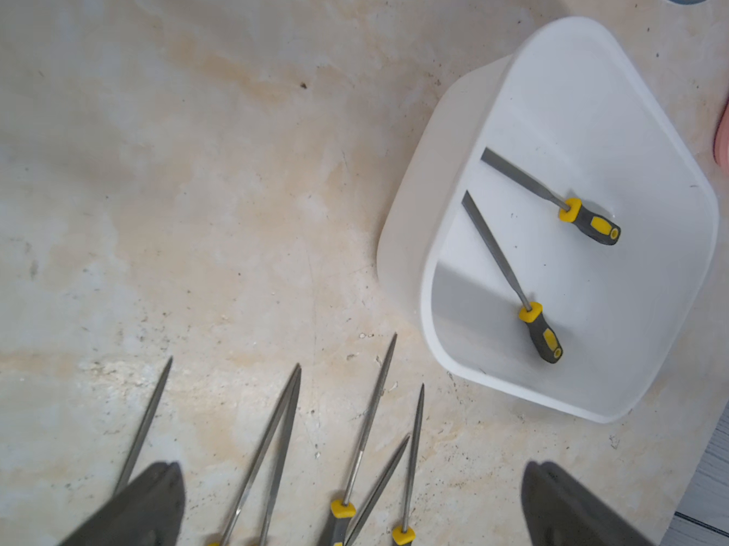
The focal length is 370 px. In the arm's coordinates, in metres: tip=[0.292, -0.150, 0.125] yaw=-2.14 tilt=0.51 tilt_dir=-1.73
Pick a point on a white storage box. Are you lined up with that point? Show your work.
White storage box: pixel (587, 89)
Spot straight below the gripper: (241, 308)
Error right in the picture ≈ 0.182 m
Error up in the picture ≈ 0.103 m
Picture right, in the arm's axes = (cos(yaw), sin(yaw)) = (cos(-2.14), sin(-2.14)) = (-0.539, -0.842)
Picture up, in the arm's axes = (-sin(yaw), cos(yaw)) = (0.842, -0.539)
Move = error right × picture right + error up × picture up = 0.182 × (-0.539, -0.842) + 0.103 × (0.842, -0.539) = (-0.011, -0.209) m
New position = tip + move = (0.292, -0.150) + (-0.011, -0.209) = (0.281, -0.359) m
Length of the move = √((-0.011)² + (-0.209)²) = 0.209 m
Lined up (within 0.02 m)? 0.209 ≥ 0.02, so no
